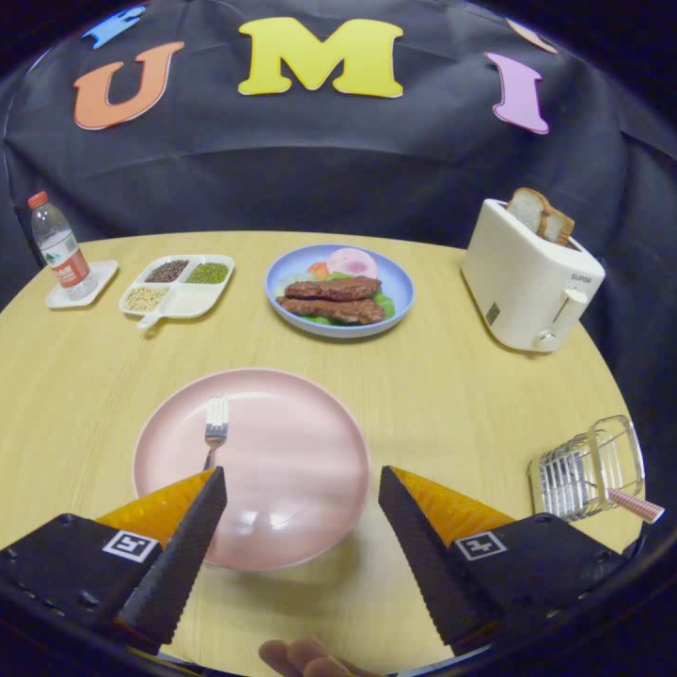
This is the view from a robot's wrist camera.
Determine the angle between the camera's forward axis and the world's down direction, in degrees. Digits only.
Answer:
44
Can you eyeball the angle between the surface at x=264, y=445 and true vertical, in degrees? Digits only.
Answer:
89
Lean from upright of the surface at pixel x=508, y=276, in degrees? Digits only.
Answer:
1
